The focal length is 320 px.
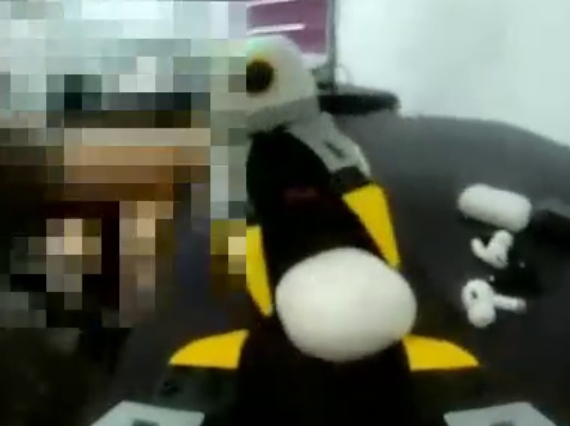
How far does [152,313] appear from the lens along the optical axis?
0.15 m

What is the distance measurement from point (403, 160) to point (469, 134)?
0.833 feet

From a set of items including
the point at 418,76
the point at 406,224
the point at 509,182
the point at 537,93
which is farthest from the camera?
the point at 418,76

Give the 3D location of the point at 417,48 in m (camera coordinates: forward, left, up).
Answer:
(0.916, -0.446, 0.573)

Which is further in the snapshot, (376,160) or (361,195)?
(376,160)

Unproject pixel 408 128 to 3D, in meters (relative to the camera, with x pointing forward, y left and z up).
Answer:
(0.550, -0.231, 0.159)

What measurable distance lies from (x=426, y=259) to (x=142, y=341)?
6.33 inches

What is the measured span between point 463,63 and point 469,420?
37.51 inches

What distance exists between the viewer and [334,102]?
1160 millimetres

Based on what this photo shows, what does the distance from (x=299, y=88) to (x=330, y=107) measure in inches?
40.82

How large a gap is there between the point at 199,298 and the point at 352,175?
0.11 metres

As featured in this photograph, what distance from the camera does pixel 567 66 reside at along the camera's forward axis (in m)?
0.39

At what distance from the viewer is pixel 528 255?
0.521 feet

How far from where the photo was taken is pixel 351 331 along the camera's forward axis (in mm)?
97

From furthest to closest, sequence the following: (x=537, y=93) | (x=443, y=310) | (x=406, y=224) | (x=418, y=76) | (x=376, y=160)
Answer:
(x=418, y=76) > (x=537, y=93) > (x=376, y=160) > (x=406, y=224) > (x=443, y=310)

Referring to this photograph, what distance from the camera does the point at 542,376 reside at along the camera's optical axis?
83mm

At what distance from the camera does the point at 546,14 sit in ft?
1.27

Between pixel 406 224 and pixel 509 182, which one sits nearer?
pixel 406 224

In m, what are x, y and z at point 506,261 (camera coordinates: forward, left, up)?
(0.151, -0.129, -0.031)

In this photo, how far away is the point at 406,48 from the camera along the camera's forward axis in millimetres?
982

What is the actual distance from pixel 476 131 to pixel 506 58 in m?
0.26

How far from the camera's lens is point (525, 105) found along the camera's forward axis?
54.3cm

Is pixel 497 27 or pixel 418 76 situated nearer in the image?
pixel 497 27
